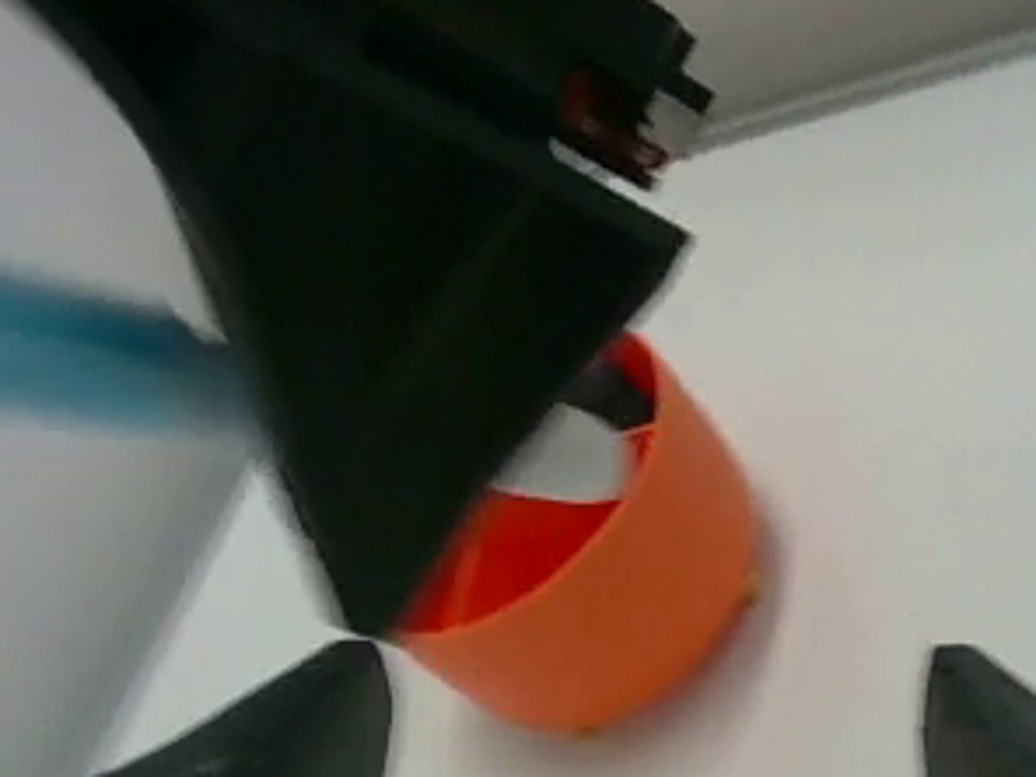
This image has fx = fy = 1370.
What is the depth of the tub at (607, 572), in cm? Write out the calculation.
Actual size ≈ 13.4 cm
Opposite edges: (489, 709), (720, 432)
Size in the image = √((720 - 489)² + (709 - 432)²) = 361 px
Depth = focal length × actual size / size in the image = 1370 × 13.4 / 361 = 50.9 cm
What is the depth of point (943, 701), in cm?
14.0
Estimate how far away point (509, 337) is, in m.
0.190
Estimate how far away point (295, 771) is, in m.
0.120
